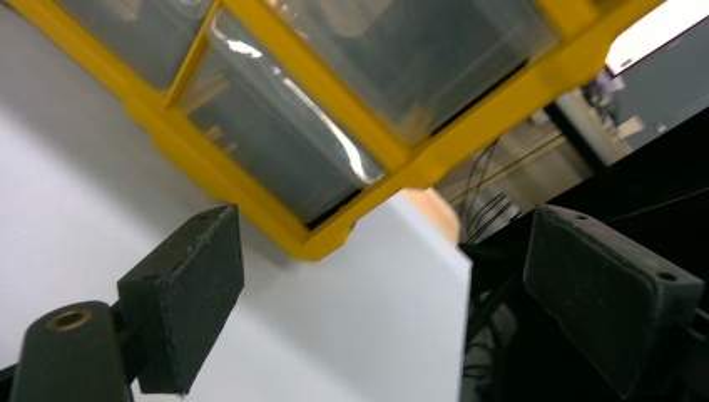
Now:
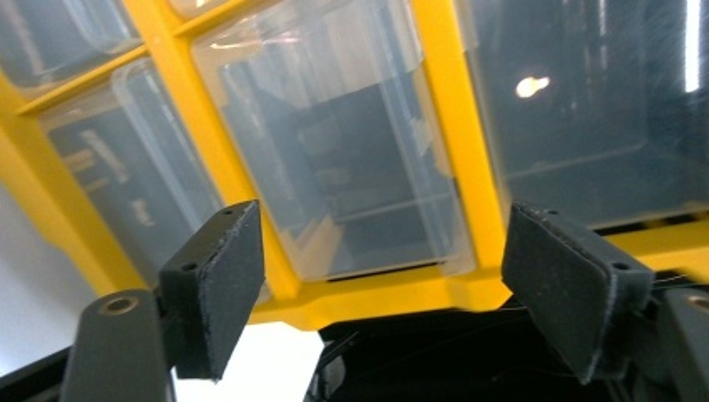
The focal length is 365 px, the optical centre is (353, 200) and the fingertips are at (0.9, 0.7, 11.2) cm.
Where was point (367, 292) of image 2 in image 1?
[467, 121]
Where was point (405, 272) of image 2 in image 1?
[497, 87]
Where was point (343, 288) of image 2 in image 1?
[445, 132]
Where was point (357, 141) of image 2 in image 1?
out of view
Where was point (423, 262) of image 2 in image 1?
[510, 68]
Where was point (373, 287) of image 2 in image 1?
[469, 115]
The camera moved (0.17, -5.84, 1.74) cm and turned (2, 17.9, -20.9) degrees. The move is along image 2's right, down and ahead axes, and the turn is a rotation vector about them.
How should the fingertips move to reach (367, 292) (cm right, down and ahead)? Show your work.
Same point in image 1: (467, 121)
Lens distortion: small
Without the rotation = (467, 121) rotated by (-2, -17.9, 20.9) degrees = (368, 161)
Shift in y = 161 - 292 = -131 px
Pixels from centre = 161 - 200 = -39 px
Depth = (focal length · move down - pixels from centre · move ahead) / shift = (365 · (-5.84) - (-39) · 1.74) / (-131) = (-2131.6 - (-67.86)) / (-131) = -2063.74 / (-131) = 15.8 cm
Right of the camera = (x - centre x) · depth / focal length = (367 - 353) · 15.8 / 365 = 0.6 cm
Down from the camera = (y - centre y) · depth / focal length = (292 - 200) · 15.8 / 365 = 4.0 cm
From the fingertips = (right, down, depth) - fingertips = (0.6, 4.0, 15.8) - (0.9, 0.7, 11.2) = (-0.3, 3.3, 4.6) cm
Would closing now pinch that exact spot? no
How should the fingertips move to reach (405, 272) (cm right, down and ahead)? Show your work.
Same point in image 1: (497, 87)
Lens distortion: small
Without the rotation = (497, 87) rotated by (-2, -17.9, 20.9) degrees = (403, 143)
Shift in y = 143 - 272 = -129 px
Pixels from centre = 143 - 200 = -57 px
Depth = (focal length · move down - pixels from centre · move ahead) / shift = (365 · (-5.84) - (-57) · 1.74) / (-129) = (-2131.6 - (-99.18)) / (-129) = -2032.42 / (-129) = 15.8 cm
Right of the camera = (x - centre x) · depth / focal length = (405 - 353) · 15.8 / 365 = 2.3 cm
Down from the camera = (y - centre y) · depth / focal length = (272 - 200) · 15.8 / 365 = 3.1 cm
From the fingertips = (right, down, depth) - fingertips = (2.3, 3.1, 15.8) - (0.9, 0.7, 11.2) = (1.4, 2.4, 4.6) cm
Would closing now pinch that exact spot? no
